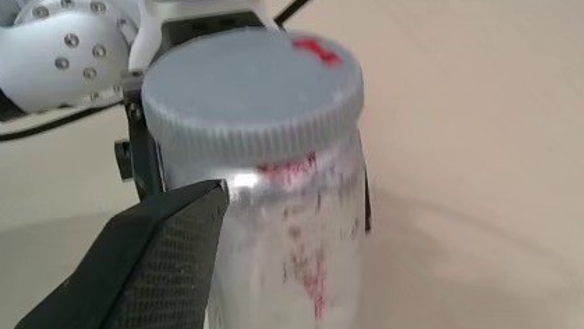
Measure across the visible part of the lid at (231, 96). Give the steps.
True size ≈ 5.0 cm
Opposite edges: (142, 96), (363, 96)
Size in pixels = 363 - 142 = 221 px
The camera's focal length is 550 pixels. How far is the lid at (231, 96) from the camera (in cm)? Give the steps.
Depth = focal length × true size / size in pixels = 550 × 5.0 / 221 = 12.4 cm
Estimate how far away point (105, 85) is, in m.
0.26
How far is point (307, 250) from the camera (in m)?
0.13
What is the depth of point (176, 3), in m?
0.19
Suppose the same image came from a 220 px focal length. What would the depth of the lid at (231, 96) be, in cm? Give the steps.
Depth = focal length × true size / size in pixels = 220 × 5.0 / 221 = 5.0 cm
